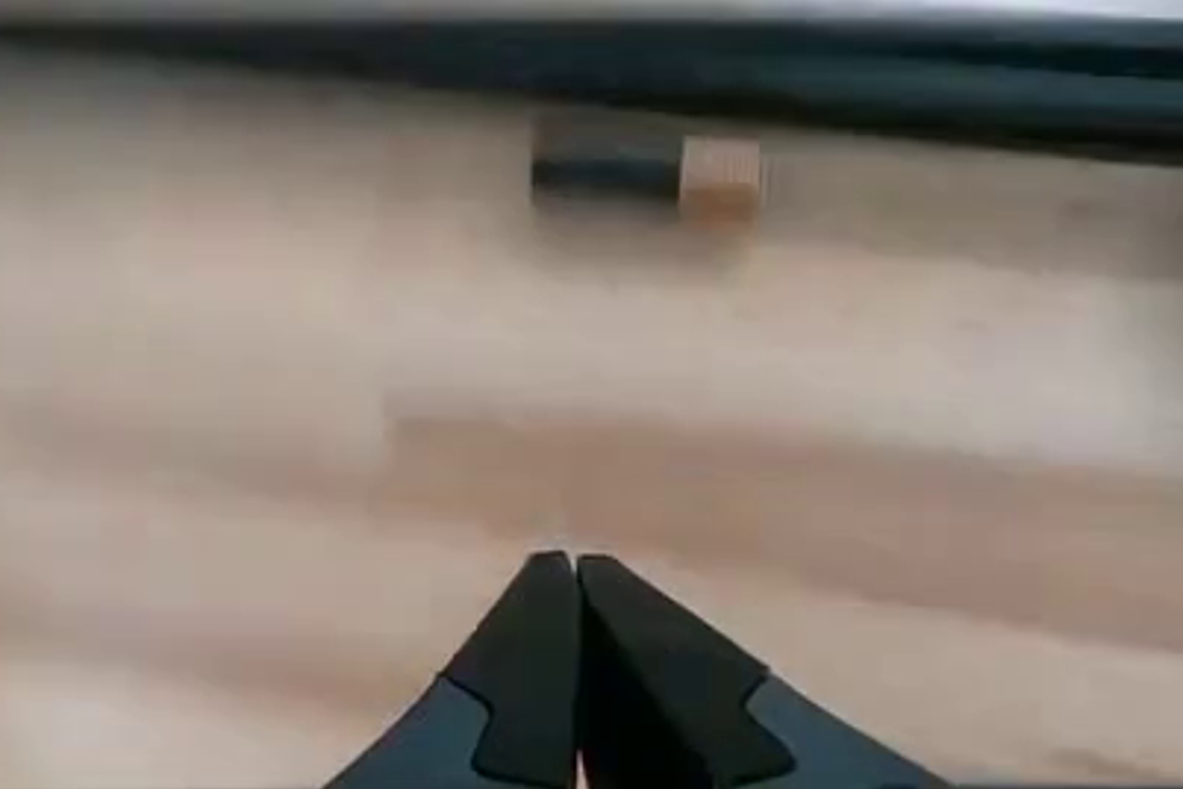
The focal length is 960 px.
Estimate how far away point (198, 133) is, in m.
0.225
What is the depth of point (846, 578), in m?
0.189
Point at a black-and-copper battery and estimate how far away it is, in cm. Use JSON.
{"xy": [604, 160], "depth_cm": 20.6}
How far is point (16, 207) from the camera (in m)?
0.229
